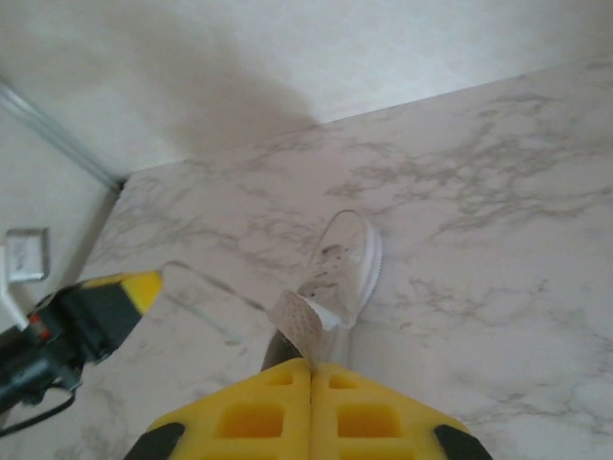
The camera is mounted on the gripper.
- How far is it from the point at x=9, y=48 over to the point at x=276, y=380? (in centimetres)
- It comes to 89.2 centimetres.
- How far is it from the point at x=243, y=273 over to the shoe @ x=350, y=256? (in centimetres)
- It comes to 21.7 centimetres.
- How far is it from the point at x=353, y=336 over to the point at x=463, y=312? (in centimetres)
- It comes to 13.2 centimetres.
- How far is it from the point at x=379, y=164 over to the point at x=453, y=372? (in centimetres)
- It comes to 33.0 centimetres.
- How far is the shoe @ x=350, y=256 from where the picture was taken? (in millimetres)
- It's 483 millimetres away.
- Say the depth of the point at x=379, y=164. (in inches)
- About 24.9 inches from the camera.
